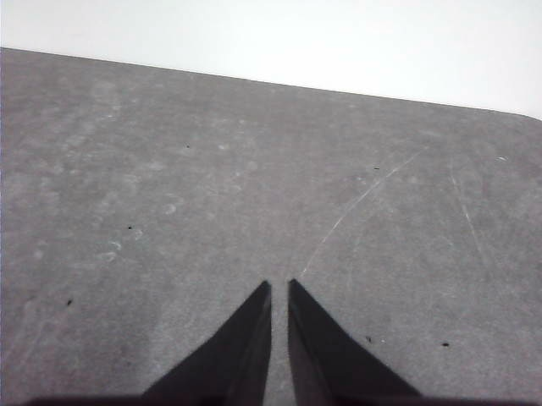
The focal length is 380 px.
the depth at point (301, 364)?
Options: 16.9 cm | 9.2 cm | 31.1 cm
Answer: 9.2 cm
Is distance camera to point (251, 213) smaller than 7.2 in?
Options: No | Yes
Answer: No
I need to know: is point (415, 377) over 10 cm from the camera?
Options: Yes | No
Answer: Yes
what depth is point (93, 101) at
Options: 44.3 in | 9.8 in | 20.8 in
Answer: 20.8 in
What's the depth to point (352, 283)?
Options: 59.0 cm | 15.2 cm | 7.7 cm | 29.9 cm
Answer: 29.9 cm
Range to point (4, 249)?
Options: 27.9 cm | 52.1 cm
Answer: 27.9 cm
